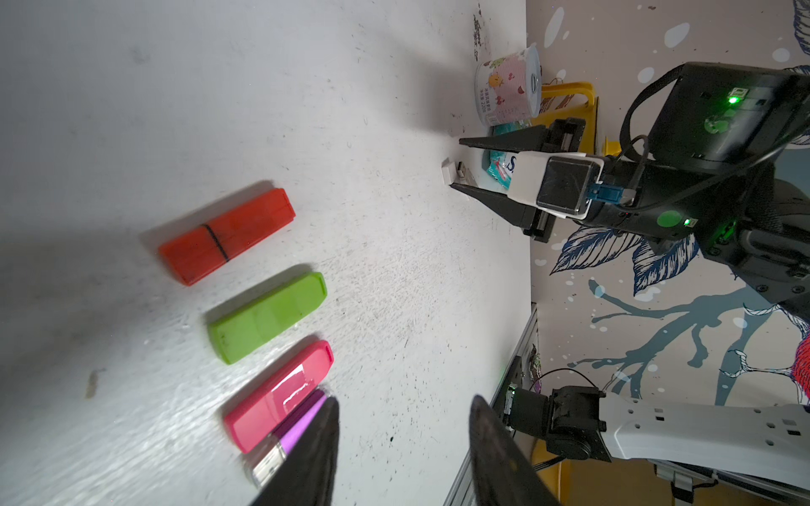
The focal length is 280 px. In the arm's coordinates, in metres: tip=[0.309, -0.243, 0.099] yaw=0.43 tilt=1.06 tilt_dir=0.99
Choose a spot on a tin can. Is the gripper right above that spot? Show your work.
Tin can: pixel (508, 85)
Going straight down, the gripper lands at: (264, 357)
Gap right in the picture ≈ 0.265 m
Gap up in the picture ≈ 0.230 m
Picture right, in the arm's axes = (cos(yaw), sin(yaw)) = (cos(0.43), sin(0.43)) = (0.909, 0.417)
Picture up, in the arm's axes = (-sin(yaw), cos(yaw)) = (-0.417, 0.909)
Move = gap right * picture right + gap up * picture up = 0.265 * (0.909, 0.417) + 0.230 * (-0.417, 0.909) = (0.145, 0.320) m
Target = tip + move = (0.309, -0.243) + (0.145, 0.320) = (0.454, 0.077) m
Length of the move = sqrt(0.145^2 + 0.320^2) = 0.351 m
Lined up (within 0.02 m)? 0.351 >= 0.02, so no
